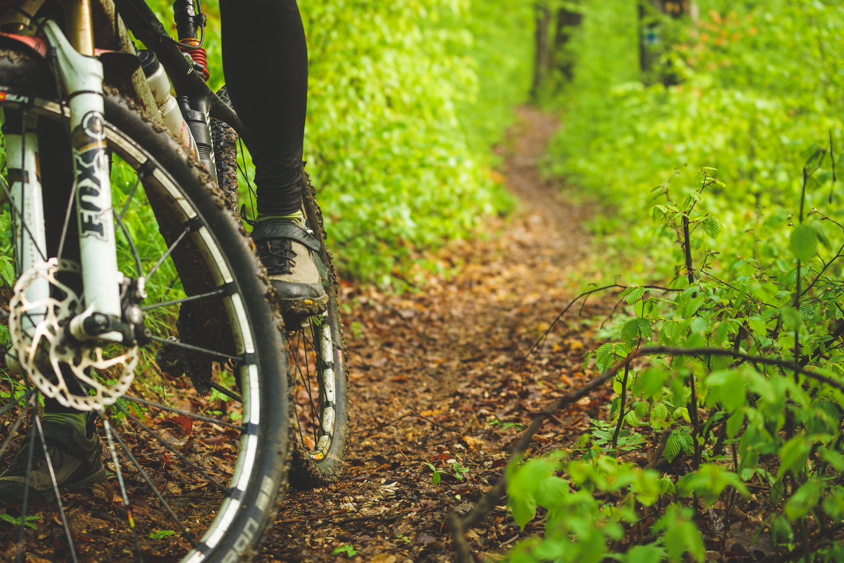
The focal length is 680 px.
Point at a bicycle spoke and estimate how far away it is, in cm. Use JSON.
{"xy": [156, 491], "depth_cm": 80.7}
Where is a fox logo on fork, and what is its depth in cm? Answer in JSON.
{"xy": [91, 174], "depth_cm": 81.8}
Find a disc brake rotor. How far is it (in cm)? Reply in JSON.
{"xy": [54, 351], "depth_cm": 77.9}
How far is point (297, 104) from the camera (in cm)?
117.4
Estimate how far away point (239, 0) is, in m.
1.07
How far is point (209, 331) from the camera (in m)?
1.08
